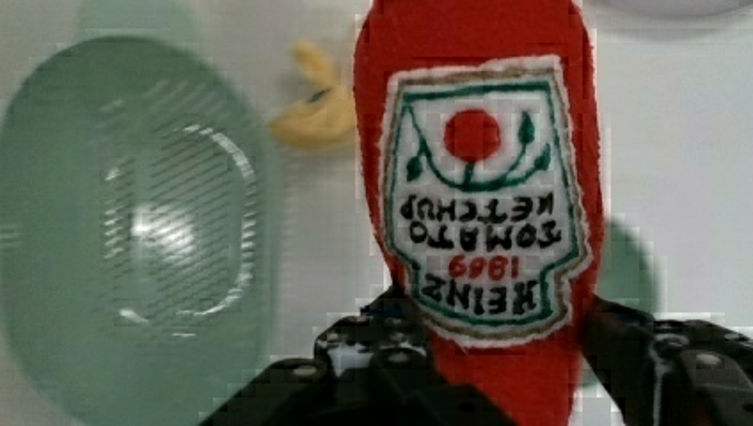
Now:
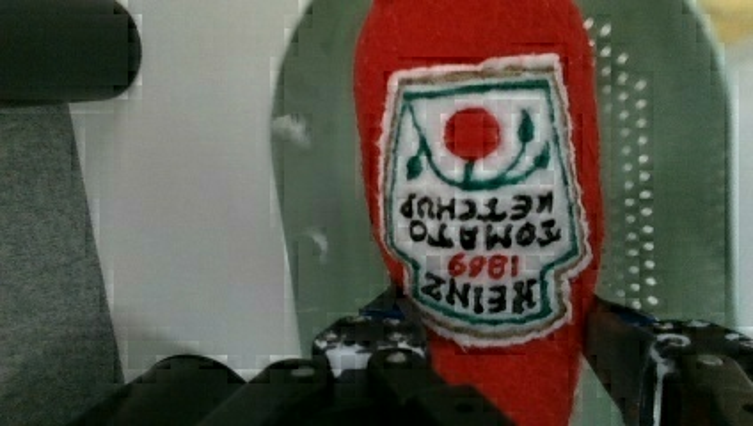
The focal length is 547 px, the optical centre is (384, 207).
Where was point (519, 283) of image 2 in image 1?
moved
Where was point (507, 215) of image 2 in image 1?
moved
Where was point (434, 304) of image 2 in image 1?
moved
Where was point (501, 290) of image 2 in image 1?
moved
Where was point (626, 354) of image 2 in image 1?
on the gripper
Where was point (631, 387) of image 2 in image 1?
on the gripper
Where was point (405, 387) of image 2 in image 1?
on the gripper
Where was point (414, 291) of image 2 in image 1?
moved
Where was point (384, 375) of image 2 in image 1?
on the gripper
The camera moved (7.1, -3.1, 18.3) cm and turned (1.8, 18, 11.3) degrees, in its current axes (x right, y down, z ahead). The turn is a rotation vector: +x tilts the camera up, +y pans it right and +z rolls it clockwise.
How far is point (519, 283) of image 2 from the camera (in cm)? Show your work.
In image 1: it moved, so can't triangulate
Estimated depth ≈ 15.8 cm
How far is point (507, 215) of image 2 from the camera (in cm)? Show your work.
In image 1: it moved, so can't triangulate
Estimated depth ≈ 15.6 cm
